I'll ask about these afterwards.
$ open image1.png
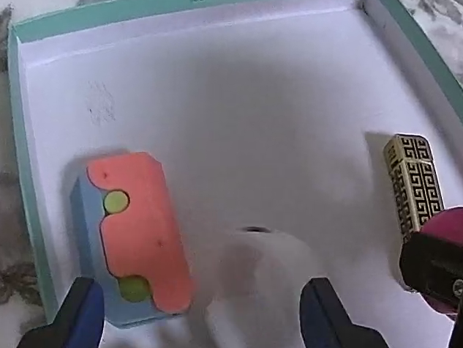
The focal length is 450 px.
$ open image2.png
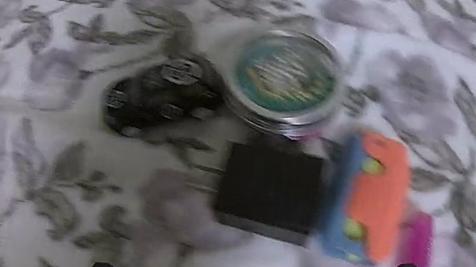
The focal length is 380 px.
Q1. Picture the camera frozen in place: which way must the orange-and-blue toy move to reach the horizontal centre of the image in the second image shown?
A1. left

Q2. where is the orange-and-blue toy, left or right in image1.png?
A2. left

